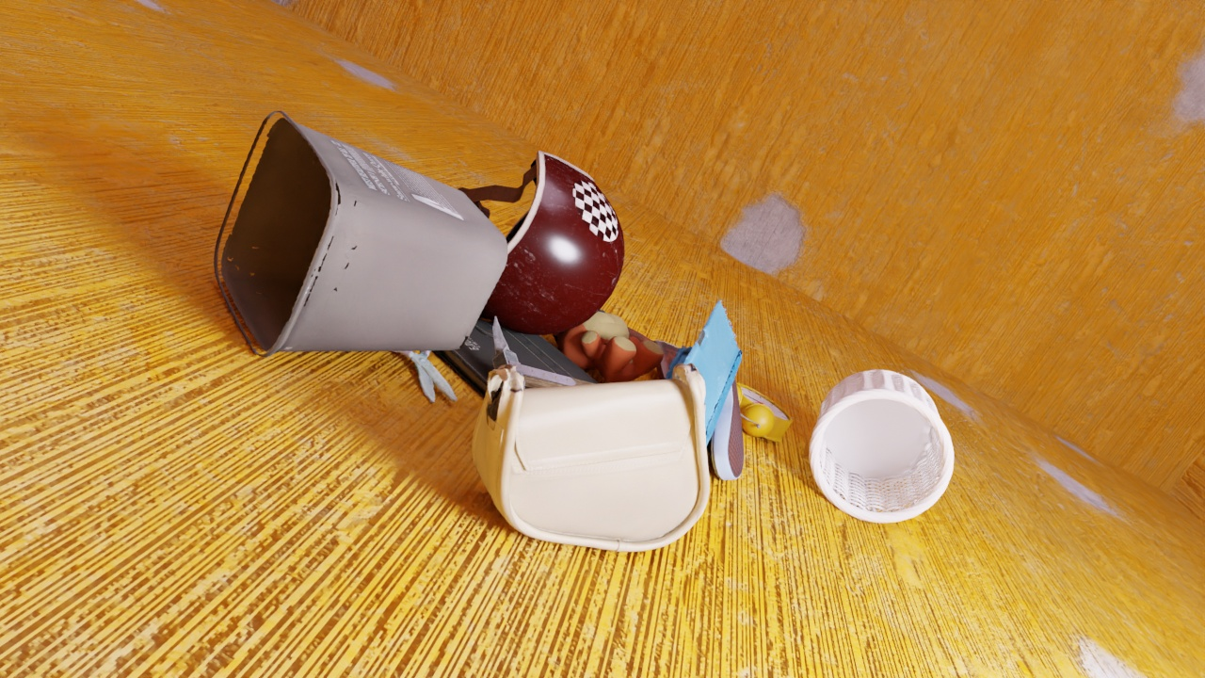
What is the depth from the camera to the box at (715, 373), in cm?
111.7
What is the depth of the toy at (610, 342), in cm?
119.2
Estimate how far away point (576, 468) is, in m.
0.727
